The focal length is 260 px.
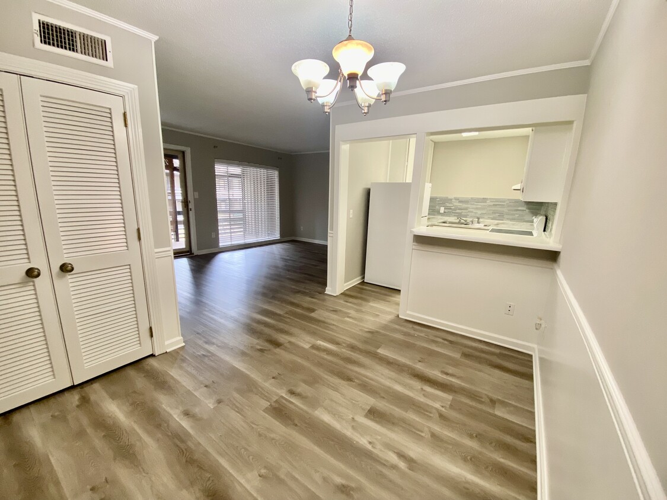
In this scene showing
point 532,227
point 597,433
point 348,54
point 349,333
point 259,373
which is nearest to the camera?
point 597,433

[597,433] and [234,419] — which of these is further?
[234,419]

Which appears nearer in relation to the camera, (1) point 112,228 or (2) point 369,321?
(1) point 112,228

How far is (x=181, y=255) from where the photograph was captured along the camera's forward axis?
5602mm

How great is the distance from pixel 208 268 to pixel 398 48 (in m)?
4.39

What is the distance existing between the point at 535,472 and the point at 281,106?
13.0 feet

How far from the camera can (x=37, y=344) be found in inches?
65.5

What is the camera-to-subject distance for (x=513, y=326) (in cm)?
244

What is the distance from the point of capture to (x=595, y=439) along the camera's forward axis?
76 cm

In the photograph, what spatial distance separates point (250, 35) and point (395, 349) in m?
2.73

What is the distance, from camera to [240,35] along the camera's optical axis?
6.01 feet

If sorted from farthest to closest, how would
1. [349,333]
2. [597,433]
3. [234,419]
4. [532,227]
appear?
1. [532,227]
2. [349,333]
3. [234,419]
4. [597,433]

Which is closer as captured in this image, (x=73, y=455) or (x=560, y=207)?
(x=73, y=455)

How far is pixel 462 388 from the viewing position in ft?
6.32

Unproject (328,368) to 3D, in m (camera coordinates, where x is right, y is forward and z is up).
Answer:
(-0.04, 2.12, -0.96)

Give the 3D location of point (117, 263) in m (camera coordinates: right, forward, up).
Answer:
(-1.57, 1.91, -0.10)

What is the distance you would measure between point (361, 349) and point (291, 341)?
658 millimetres

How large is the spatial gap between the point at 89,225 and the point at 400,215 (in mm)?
3231

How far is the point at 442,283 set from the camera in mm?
2748

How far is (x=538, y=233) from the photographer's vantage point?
284 cm

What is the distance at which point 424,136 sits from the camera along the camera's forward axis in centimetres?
262

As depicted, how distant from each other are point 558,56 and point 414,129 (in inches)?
44.2

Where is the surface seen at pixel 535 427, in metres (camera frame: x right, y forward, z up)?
(1.24, 1.61, -1.09)
